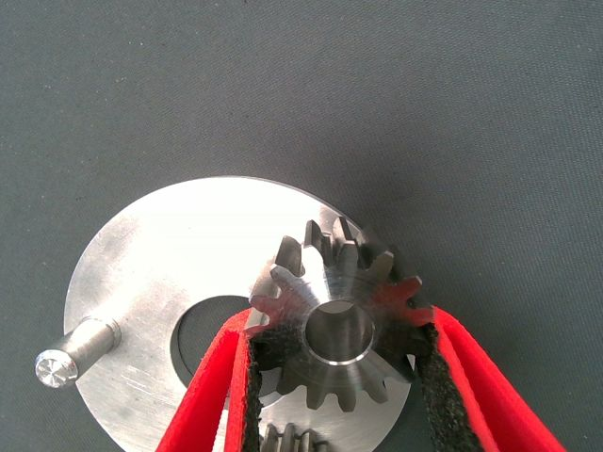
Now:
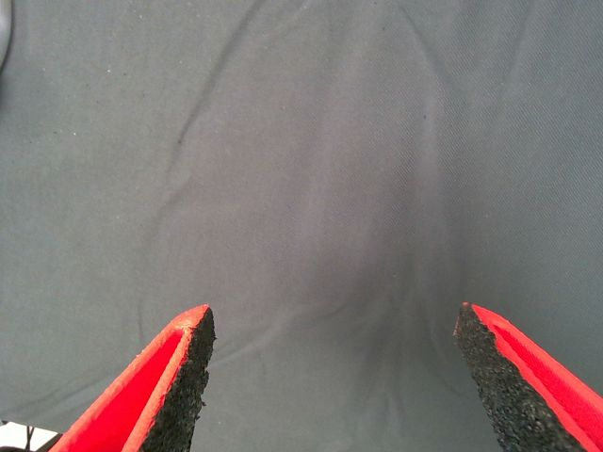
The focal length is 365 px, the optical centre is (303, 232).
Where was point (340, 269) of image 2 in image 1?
out of view
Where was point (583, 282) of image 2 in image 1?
out of view
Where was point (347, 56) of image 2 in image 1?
out of view
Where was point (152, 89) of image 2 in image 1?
out of view
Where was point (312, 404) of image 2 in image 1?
out of view
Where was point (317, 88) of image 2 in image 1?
out of view
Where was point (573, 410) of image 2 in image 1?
on the gripper
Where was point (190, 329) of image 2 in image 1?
on the gripper
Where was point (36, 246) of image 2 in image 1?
out of view
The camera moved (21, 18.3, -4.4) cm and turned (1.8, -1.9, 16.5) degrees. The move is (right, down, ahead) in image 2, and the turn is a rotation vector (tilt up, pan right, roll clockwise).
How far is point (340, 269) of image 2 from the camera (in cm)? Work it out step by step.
In image 1: out of view, so can't triangulate
Depth by eye ≈ 21.3 cm
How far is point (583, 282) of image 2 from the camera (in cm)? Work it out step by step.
In image 1: out of view, so can't triangulate
Depth by eye ≈ 20.9 cm
